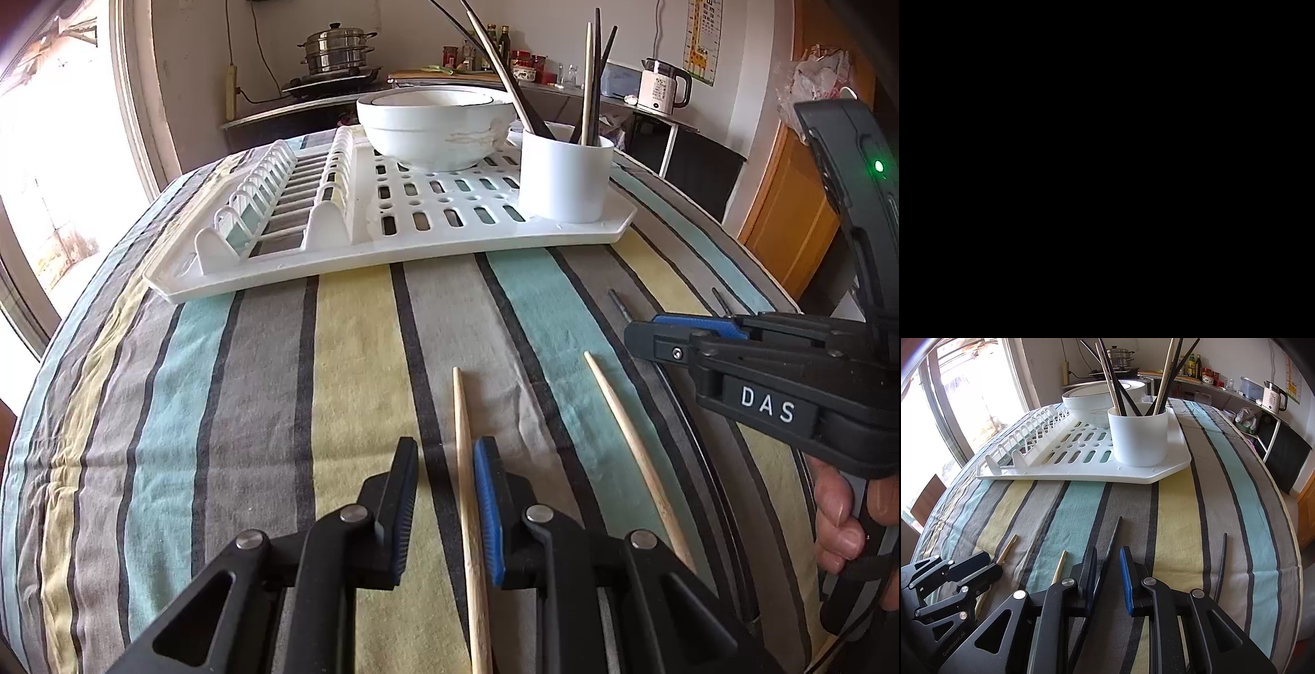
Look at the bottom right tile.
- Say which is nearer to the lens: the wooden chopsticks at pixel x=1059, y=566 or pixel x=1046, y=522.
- The closer one is the wooden chopsticks at pixel x=1059, y=566.
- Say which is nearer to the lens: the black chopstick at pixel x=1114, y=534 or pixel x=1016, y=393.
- The closer one is the black chopstick at pixel x=1114, y=534.
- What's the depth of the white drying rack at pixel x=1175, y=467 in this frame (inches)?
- Looks like 6.1in.
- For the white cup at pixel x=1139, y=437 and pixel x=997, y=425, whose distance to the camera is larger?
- Pixel x=997, y=425, I'd say.
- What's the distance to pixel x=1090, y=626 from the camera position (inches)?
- Approximately 3.8in.
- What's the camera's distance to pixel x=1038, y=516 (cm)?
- 16.5cm.
